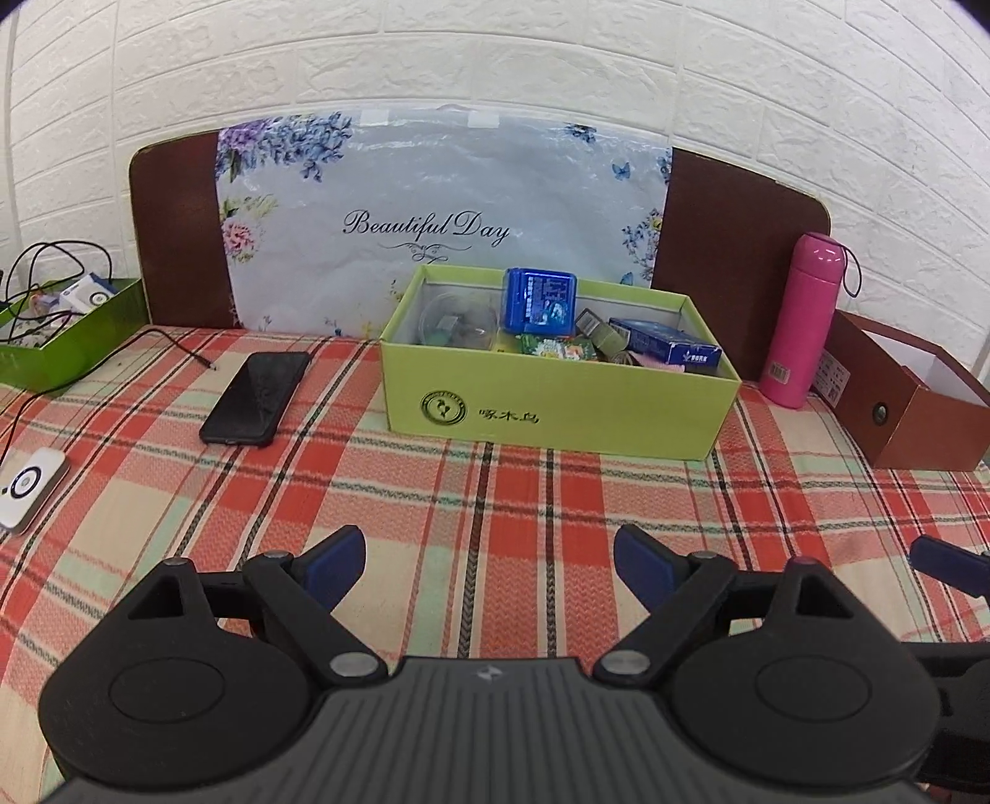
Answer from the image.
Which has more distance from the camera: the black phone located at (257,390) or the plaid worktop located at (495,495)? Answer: The black phone, by depth.
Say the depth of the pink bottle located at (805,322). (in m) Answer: Roughly 0.401m.
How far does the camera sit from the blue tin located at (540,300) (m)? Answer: It's 0.369m away.
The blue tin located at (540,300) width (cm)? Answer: My estimate is 6.0cm.
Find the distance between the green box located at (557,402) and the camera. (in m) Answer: The green box located at (557,402) sits about 0.345m away.
